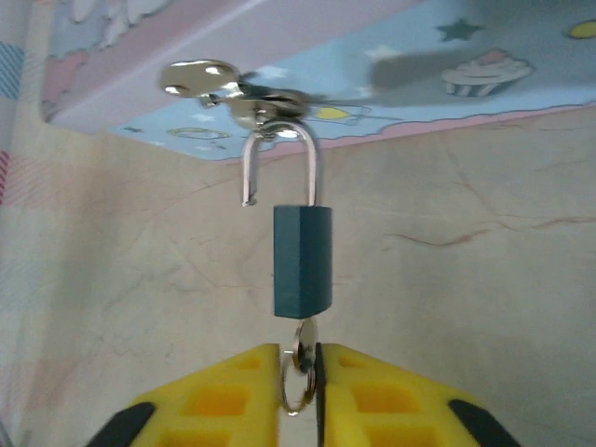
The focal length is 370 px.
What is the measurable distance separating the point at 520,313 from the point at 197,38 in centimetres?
9.5

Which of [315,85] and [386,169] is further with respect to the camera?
[386,169]

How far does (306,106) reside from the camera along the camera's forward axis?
9.4cm

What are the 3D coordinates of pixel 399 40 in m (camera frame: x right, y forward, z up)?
(0.020, 0.067, 0.034)

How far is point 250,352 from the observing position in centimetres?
8.5

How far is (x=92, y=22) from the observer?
0.101 m

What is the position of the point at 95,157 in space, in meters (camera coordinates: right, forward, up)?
(-0.164, 0.301, 0.055)

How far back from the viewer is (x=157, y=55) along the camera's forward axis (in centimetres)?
7.1

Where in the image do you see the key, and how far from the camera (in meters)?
(304, 344), 0.086 meters

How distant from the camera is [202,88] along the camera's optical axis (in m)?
0.083

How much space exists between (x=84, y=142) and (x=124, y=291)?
0.164 m

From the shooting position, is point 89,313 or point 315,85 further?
point 89,313

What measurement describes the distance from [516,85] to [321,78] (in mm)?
43

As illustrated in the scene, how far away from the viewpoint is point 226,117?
10.8cm

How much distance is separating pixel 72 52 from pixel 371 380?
124 mm

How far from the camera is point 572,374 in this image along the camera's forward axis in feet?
0.268

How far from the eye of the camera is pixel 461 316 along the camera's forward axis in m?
0.099

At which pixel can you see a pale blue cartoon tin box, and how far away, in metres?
(391, 74), 0.080 metres

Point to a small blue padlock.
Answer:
(303, 262)
